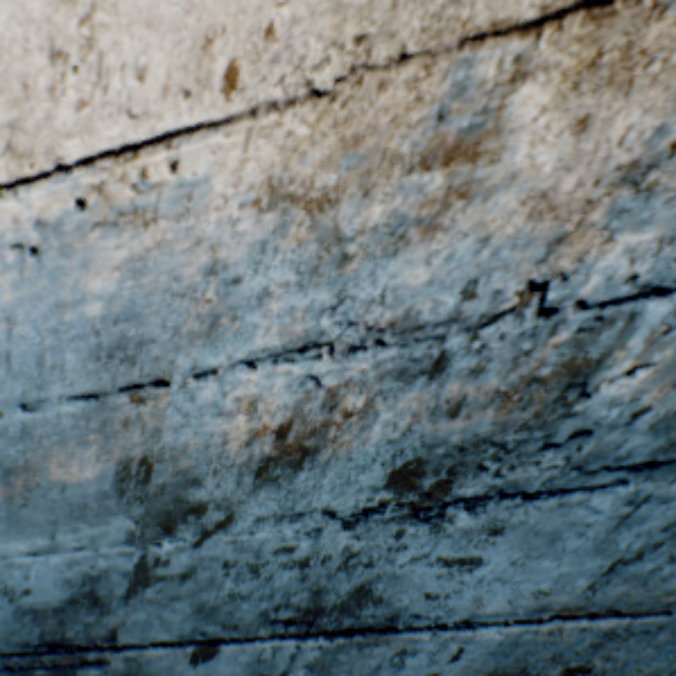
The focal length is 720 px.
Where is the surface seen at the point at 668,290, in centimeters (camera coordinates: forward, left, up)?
(67, -31, 5)

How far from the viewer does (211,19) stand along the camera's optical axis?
551 mm

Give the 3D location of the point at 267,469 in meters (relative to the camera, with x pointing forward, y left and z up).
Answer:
(0.91, 0.09, -0.15)

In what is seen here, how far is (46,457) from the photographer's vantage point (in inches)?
37.1

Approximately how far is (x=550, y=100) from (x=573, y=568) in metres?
0.64

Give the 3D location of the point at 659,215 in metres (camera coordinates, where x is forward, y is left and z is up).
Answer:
(0.62, -0.28, 0.11)

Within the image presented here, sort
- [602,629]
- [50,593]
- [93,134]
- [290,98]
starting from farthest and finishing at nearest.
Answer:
[50,593] > [602,629] > [93,134] > [290,98]

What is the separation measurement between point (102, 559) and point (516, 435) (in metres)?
0.63

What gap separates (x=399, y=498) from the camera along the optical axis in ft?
3.00

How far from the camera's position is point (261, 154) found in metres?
0.63

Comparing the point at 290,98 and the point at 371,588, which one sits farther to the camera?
the point at 371,588

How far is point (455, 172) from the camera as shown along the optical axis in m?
0.62

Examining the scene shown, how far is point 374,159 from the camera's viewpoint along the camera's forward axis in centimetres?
62

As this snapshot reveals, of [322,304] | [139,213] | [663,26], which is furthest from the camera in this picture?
[322,304]

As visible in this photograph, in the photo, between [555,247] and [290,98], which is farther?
[555,247]

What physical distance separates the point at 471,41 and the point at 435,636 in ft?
2.85

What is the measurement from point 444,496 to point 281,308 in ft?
1.08

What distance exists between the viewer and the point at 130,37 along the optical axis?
0.57m

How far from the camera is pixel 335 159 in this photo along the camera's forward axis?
62cm

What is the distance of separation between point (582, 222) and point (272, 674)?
940mm

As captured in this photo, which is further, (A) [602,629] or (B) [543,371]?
(A) [602,629]

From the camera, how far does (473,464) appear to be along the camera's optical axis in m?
0.86

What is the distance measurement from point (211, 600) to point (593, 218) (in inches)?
31.6
